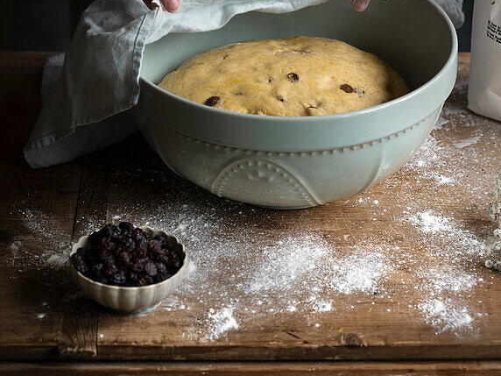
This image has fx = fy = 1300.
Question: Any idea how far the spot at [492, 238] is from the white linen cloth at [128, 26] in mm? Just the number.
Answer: 360

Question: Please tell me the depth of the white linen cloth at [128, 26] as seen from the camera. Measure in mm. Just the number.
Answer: 1121

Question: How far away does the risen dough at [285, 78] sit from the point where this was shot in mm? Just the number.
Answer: 1142

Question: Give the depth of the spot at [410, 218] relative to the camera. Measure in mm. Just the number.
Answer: 1134

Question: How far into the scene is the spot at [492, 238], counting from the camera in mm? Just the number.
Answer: 1105

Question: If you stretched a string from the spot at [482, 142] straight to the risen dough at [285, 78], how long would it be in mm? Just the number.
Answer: 218

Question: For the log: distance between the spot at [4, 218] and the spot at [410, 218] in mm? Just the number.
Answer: 351

